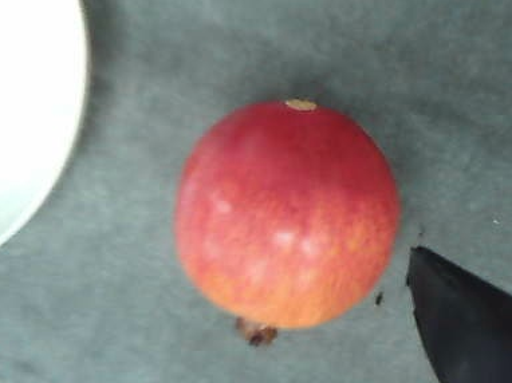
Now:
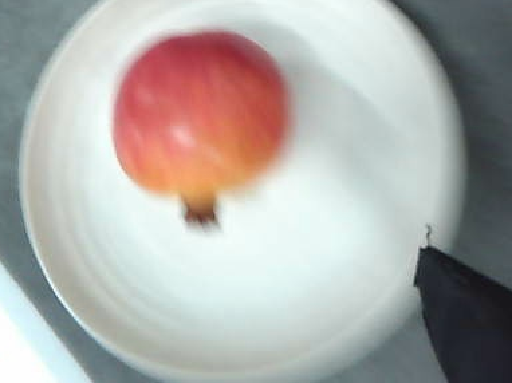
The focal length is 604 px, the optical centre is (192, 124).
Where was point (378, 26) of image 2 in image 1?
out of view
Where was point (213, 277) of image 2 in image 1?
out of view
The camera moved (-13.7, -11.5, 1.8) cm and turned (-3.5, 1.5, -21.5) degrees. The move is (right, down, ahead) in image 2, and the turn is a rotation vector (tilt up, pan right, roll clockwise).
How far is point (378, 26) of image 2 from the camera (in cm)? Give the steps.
In image 1: out of view, so can't triangulate
Depth by eye: about 26.2 cm
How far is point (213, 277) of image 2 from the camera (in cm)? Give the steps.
In image 1: out of view, so can't triangulate
Depth by eye: about 29.2 cm
